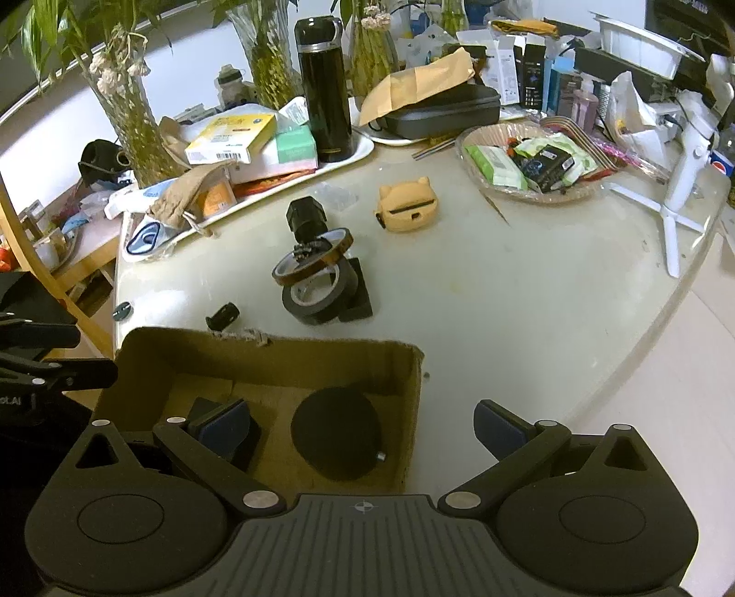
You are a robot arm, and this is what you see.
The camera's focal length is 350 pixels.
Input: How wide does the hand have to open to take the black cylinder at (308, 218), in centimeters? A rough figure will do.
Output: 4 cm
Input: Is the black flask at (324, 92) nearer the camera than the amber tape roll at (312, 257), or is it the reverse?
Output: The amber tape roll is closer to the camera.
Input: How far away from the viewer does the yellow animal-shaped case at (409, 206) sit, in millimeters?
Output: Its depth is about 360 mm.
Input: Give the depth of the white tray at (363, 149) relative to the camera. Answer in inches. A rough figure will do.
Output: Maybe 20 in.
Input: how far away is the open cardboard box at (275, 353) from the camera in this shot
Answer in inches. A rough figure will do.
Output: I'd estimate 9 in.
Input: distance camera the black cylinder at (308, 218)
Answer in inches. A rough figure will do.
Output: The depth is 14 in.
